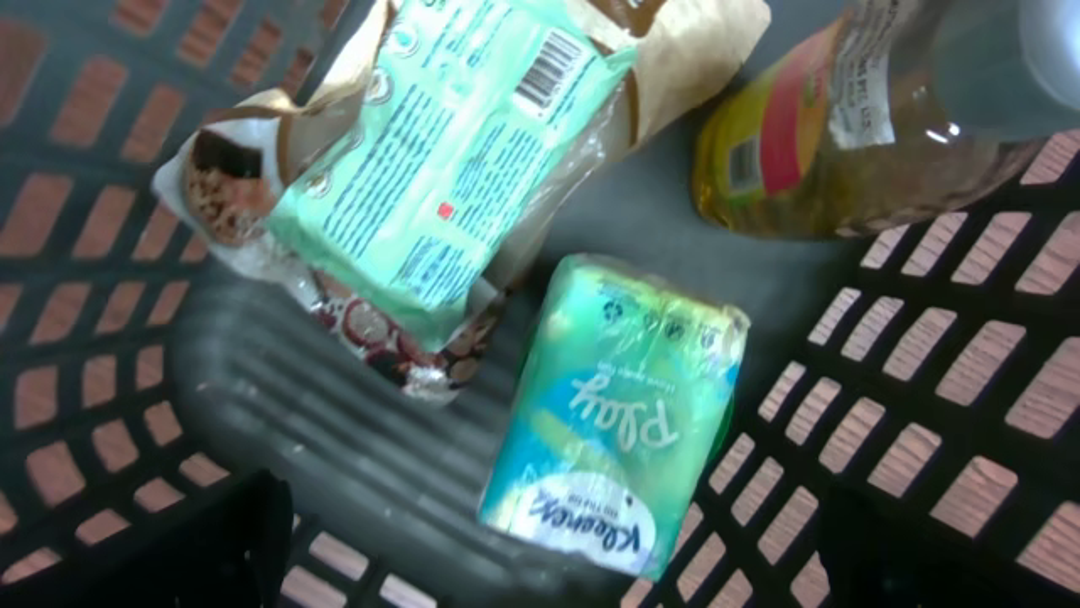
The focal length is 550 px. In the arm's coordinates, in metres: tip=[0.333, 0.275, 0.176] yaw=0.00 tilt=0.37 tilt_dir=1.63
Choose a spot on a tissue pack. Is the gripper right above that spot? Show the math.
Tissue pack: at (616, 414)
Spot straight below the gripper: (541, 439)
Offset right in the image: about 0.017 m
Offset up in the image: about 0.006 m
Image right, in the arm's axes = (cos(yaw), sin(yaw)) = (cos(0.00), sin(0.00)) = (1.000, 0.000)
Image up, in the arm's axes = (-sin(yaw), cos(yaw)) = (0.000, 1.000)
Move = offset right * image right + offset up * image up = 0.017 * (1.000, 0.000) + 0.006 * (0.000, 1.000) = (0.017, 0.006) m
Target = tip + move = (0.333, 0.275) + (0.017, 0.006) = (0.350, 0.281) m
Distance to move = sqrt(0.017^2 + 0.006^2) = 0.018 m
Lined up (within 0.02 m)? 0.018 < 0.02, so yes
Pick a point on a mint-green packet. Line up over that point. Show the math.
Mint-green packet: at (456, 161)
Spot straight below the gripper: (541, 439)
Offset right in the image: about -0.031 m
Offset up in the image: about 0.075 m
Image right, in the arm's axes = (cos(yaw), sin(yaw)) = (cos(0.00), sin(0.00)) = (1.000, 0.000)
Image up, in the arm's axes = (-sin(yaw), cos(yaw)) = (0.000, 1.000)
Move = offset right * image right + offset up * image up = -0.031 * (1.000, 0.000) + 0.075 * (0.000, 1.000) = (-0.031, 0.075) m
Target = tip + move = (0.333, 0.275) + (-0.031, 0.075) = (0.302, 0.350) m
Distance to move = sqrt((-0.031)^2 + 0.075^2) = 0.081 m
Lined up to begin with (within 0.02 m)? 0.081 >= 0.02, so no
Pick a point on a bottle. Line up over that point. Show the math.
Bottle: at (826, 125)
Spot straight below the gripper: (541, 439)
Offset right in the image: about 0.066 m
Offset up in the image: about 0.073 m
Image right, in the arm's axes = (cos(yaw), sin(yaw)) = (cos(0.00), sin(0.00)) = (1.000, 0.000)
Image up, in the arm's axes = (-sin(yaw), cos(yaw)) = (0.000, 1.000)
Move = offset right * image right + offset up * image up = 0.066 * (1.000, 0.000) + 0.073 * (0.000, 1.000) = (0.066, 0.073) m
Target = tip + move = (0.333, 0.275) + (0.066, 0.073) = (0.399, 0.348) m
Distance to move = sqrt(0.066^2 + 0.073^2) = 0.098 m
Lined up to begin with (within 0.02 m)? 0.098 >= 0.02, so no
